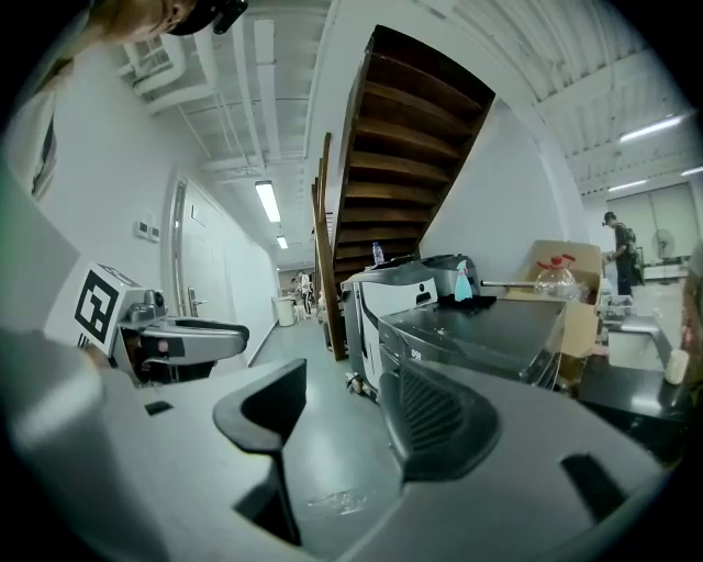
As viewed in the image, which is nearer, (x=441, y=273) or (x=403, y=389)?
(x=403, y=389)

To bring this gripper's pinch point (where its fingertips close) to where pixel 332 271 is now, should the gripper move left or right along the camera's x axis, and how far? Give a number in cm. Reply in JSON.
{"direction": "left", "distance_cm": 22.1}

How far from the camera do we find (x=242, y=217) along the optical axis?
2.47m

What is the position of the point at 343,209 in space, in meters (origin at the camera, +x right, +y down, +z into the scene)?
(-0.072, -0.627, 1.462)

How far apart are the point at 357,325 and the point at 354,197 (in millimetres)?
1105

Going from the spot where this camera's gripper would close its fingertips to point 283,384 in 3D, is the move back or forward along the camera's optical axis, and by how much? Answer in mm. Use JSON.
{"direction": "back", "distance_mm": 38}

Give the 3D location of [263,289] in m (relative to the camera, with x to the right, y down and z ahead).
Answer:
(-1.924, 0.264, 3.384)

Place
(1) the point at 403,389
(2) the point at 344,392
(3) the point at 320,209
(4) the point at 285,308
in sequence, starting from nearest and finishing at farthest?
(1) the point at 403,389, (2) the point at 344,392, (3) the point at 320,209, (4) the point at 285,308

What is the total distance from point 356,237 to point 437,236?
1.02 metres

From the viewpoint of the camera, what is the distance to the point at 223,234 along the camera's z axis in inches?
68.09

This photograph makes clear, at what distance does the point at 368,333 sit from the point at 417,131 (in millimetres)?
1741

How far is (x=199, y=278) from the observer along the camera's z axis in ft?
3.81

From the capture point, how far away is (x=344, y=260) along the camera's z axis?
7.368 ft

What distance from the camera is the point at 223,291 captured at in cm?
160.7

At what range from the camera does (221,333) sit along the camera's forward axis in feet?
0.44

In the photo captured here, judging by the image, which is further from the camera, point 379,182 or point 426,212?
point 426,212

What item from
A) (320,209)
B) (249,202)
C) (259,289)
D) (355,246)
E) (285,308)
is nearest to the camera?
(320,209)

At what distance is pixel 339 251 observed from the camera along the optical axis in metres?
2.06

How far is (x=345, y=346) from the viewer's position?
6.854 ft

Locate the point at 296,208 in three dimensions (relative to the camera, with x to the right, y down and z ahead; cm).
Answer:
(-105.2, -132.6, 296.1)

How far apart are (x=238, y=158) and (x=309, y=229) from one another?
2.78 metres

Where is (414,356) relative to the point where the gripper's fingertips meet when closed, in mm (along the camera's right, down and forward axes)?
(200, 187, 352)

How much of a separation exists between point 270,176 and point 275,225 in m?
1.75

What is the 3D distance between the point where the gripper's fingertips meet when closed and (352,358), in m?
1.41

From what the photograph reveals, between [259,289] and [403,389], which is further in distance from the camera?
[259,289]

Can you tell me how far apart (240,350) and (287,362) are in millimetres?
96

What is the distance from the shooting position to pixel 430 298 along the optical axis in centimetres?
103.3
